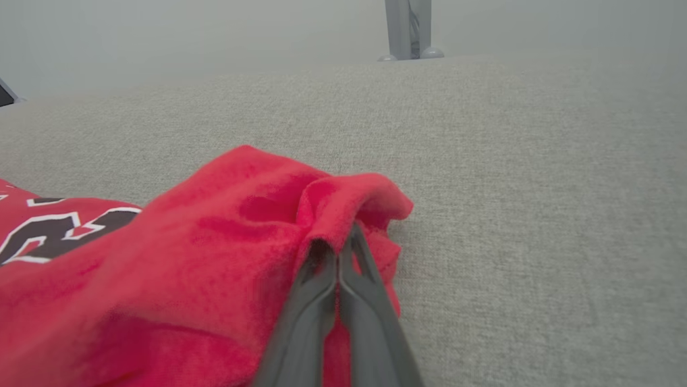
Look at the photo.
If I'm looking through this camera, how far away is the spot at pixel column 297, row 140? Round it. 21 cm from the camera.
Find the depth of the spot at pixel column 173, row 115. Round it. That's 28 cm.
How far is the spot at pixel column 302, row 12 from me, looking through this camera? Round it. It's 55 cm away.
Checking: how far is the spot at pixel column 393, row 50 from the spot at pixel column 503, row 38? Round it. 17 cm
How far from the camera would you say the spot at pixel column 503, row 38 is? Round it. It's about 52 cm away.
